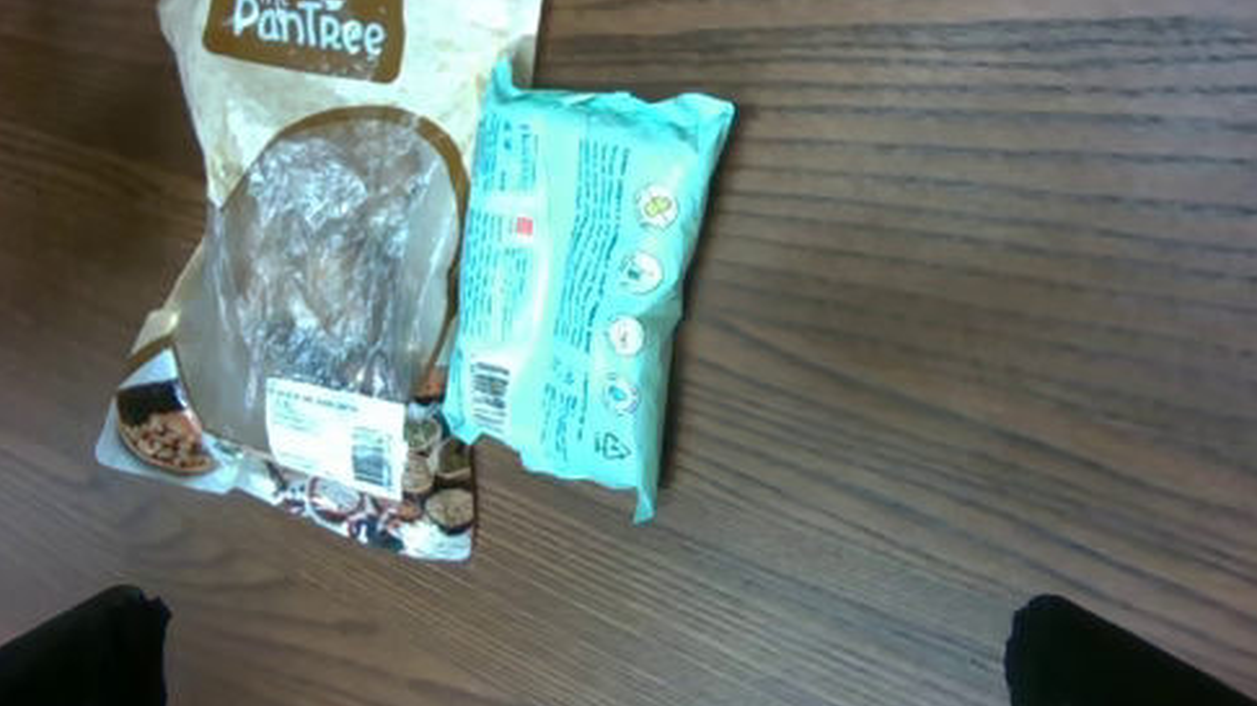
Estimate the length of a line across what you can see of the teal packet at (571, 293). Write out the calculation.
Actual span ≈ 12.2 cm
Opposite edges: (535, 471), (612, 93)
Span in pixels = √((612 - 535)² + (471 - 93)²) = 386 px
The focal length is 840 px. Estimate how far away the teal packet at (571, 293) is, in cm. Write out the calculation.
Distance = focal length × actual span / span in pixels = 840 × 12.2 / 386 = 26.5 cm
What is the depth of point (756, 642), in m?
0.264
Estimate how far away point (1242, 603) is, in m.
0.203
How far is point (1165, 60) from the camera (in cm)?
19.3
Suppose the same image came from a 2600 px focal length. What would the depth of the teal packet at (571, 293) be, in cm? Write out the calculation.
Distance = focal length × actual span / span in pixels = 2600 × 12.2 / 386 = 82.2 cm
